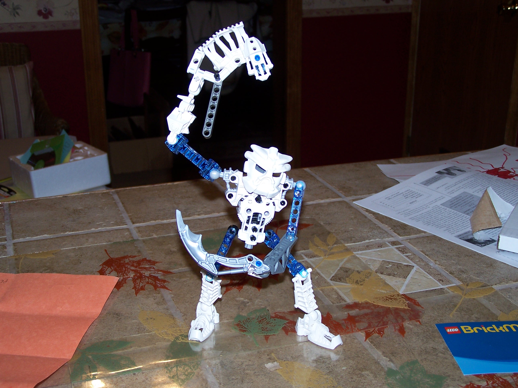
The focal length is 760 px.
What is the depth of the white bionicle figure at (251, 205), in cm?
67.5
